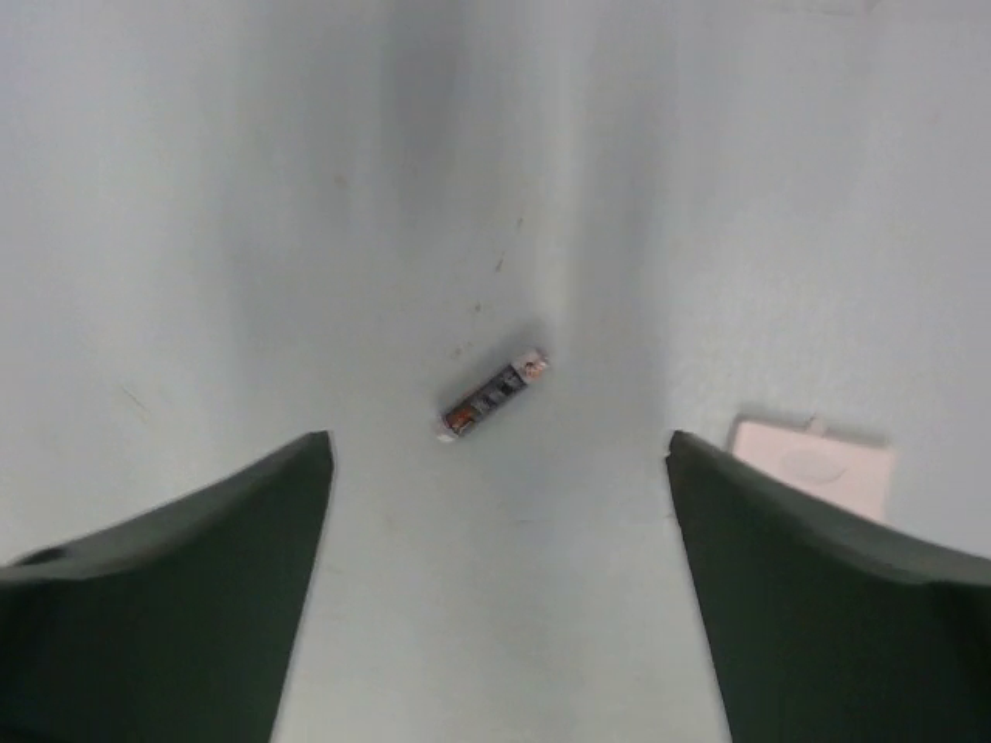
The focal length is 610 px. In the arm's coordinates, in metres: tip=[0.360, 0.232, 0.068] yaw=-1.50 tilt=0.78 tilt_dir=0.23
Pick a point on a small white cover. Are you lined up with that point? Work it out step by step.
Small white cover: at (813, 466)
Going straight down, the gripper lands at: (522, 408)
Offset right in the image: about 0.093 m
Offset up in the image: about -0.018 m
Image right, in the arm's axes = (cos(yaw), sin(yaw)) = (cos(-1.50), sin(-1.50)) = (0.071, -0.997)
Image up, in the arm's axes = (-sin(yaw), cos(yaw)) = (0.997, 0.071)
Move = offset right * image right + offset up * image up = 0.093 * (0.071, -0.997) + (-0.018) * (0.997, 0.071) = (-0.011, -0.094) m
New position = tip + move = (0.360, 0.232) + (-0.011, -0.094) = (0.349, 0.138) m
Distance to move = sqrt((-0.011)^2 + (-0.094)^2) = 0.095 m
Lined up (within 0.02 m)? 0.095 >= 0.02, so no
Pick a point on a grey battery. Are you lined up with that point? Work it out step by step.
Grey battery: at (493, 395)
Going straight down, the gripper lands at: (522, 408)
Offset right in the image: about -0.009 m
Offset up in the image: about 0.005 m
Image right, in the arm's axes = (cos(yaw), sin(yaw)) = (cos(-1.50), sin(-1.50)) = (0.071, -0.997)
Image up, in the arm's axes = (-sin(yaw), cos(yaw)) = (0.997, 0.071)
Move = offset right * image right + offset up * image up = -0.009 * (0.071, -0.997) + 0.005 * (0.997, 0.071) = (0.004, 0.009) m
New position = tip + move = (0.360, 0.232) + (0.004, 0.009) = (0.364, 0.241) m
Distance to move = sqrt(0.004^2 + 0.009^2) = 0.010 m
Lined up (within 0.02 m)? 0.010 < 0.02, so yes
